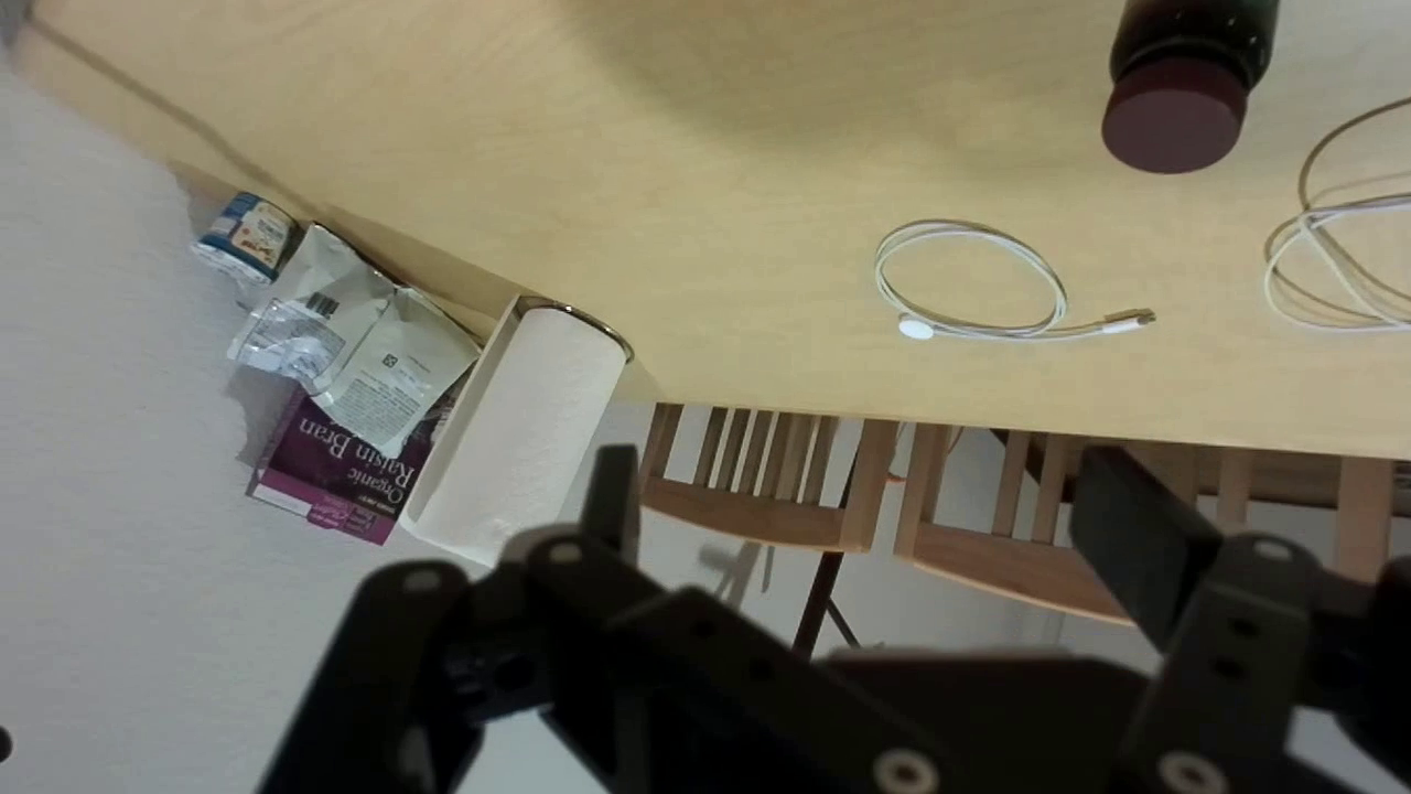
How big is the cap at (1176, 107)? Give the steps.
True size ≈ 3.9 cm
Edges: (1160, 172), (1189, 57)
Apparent size = √((1189 − 1160)² + (172 − 57)²) = 119 px
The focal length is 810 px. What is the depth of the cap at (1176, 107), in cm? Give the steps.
Distance = focal length × true size ÷ apparent size = 810 × 3.9 ÷ 119 = 26.5 cm
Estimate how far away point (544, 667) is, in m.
0.115
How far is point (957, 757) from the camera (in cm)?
7.4
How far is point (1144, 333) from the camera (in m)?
0.551
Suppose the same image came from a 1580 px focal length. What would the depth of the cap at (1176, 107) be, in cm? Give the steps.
Distance = focal length × true size ÷ apparent size = 1580 × 3.9 ÷ 119 = 51.8 cm
